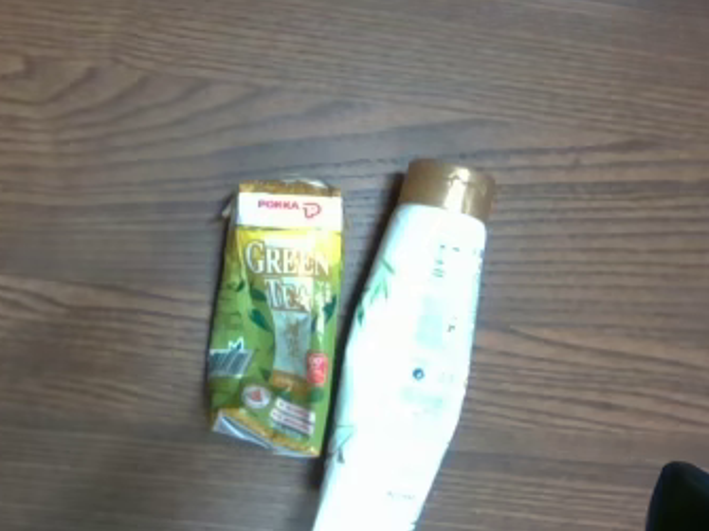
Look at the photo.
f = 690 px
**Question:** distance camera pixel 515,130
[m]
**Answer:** Maybe 0.419 meters.

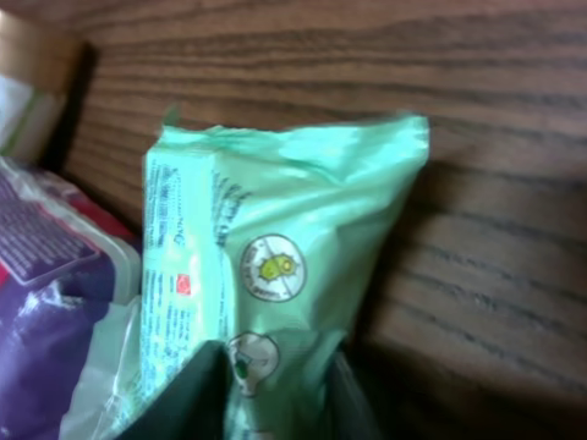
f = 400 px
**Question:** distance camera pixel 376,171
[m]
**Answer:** Maybe 0.072 meters.

